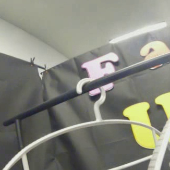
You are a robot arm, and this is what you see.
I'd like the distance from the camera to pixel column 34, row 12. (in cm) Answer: 197.0 cm.
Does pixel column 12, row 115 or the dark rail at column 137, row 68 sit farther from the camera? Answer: Pixel column 12, row 115.
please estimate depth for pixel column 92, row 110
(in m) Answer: 1.049 m.
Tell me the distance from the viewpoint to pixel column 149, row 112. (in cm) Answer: 89.8 cm.
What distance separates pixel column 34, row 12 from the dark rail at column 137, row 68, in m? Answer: 2.131 m.
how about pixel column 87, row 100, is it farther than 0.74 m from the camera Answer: Yes.
